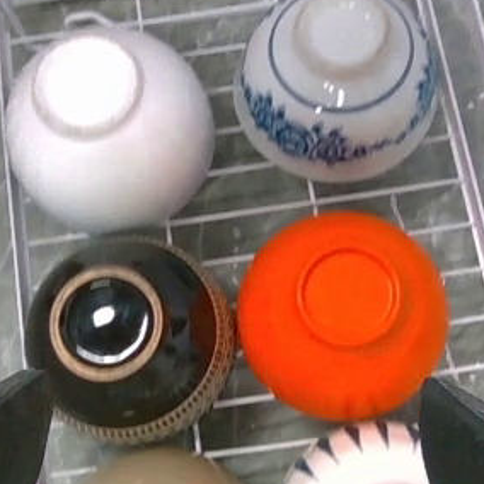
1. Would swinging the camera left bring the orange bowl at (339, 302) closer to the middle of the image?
no
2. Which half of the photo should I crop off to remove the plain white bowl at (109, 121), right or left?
left
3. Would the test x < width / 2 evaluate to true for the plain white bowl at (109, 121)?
yes
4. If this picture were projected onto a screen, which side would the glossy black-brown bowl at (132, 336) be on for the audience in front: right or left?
left
